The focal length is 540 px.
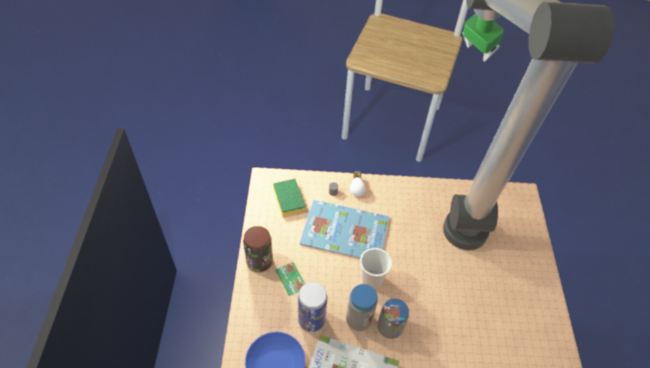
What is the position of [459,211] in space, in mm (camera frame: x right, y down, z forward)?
(347, 71, 1382)

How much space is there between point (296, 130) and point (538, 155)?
1.20 meters

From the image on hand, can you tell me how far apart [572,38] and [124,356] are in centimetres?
146.1

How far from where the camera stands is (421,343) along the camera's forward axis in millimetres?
1301

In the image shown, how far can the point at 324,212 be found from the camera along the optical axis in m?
1.51

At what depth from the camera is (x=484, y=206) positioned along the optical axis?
52.37 inches

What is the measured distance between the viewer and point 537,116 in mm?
1044

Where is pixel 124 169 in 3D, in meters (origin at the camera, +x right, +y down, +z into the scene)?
(-0.568, -0.042, 1.536)

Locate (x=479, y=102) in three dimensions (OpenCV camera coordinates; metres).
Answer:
(0.821, -0.433, 2.844)

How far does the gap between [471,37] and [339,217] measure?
1.954 ft

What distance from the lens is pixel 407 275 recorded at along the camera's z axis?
141.2 centimetres

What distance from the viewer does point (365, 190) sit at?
1549 millimetres

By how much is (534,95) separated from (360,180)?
64.3 centimetres

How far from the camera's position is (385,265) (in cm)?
136.4

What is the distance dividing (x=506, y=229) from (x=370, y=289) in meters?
0.51

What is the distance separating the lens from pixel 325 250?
144.9 centimetres

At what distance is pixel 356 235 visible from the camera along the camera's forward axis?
147.1cm

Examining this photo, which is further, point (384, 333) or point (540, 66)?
point (384, 333)

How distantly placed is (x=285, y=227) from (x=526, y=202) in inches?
28.12
